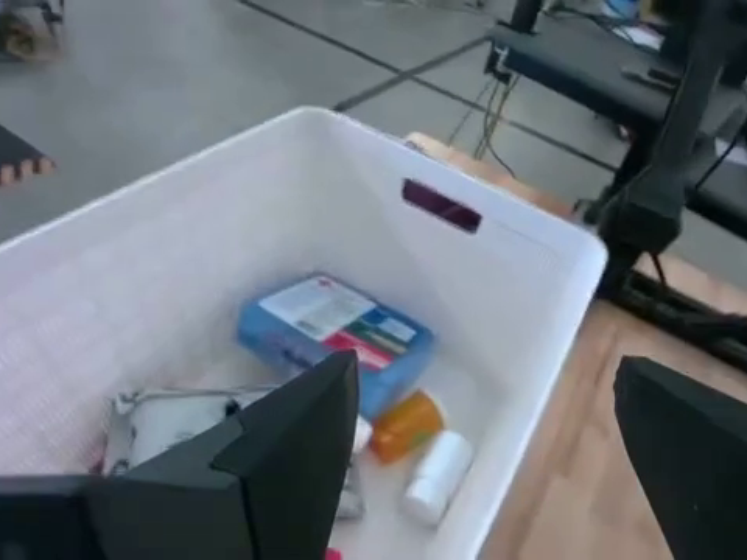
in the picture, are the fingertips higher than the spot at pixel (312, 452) yes
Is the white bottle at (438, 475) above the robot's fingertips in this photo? no
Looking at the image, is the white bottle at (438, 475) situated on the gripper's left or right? left
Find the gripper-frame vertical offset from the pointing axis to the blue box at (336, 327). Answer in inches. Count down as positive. 5.5
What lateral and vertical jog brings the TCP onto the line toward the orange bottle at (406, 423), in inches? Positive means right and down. [-1.6, 8.3]
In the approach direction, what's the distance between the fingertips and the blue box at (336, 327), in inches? 12.7
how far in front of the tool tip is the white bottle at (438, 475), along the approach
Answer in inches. 9.2
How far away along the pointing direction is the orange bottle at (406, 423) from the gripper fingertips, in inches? 11.0
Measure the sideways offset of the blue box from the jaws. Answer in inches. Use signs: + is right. -4.2
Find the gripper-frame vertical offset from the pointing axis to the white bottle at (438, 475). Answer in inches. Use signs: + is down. 9.0
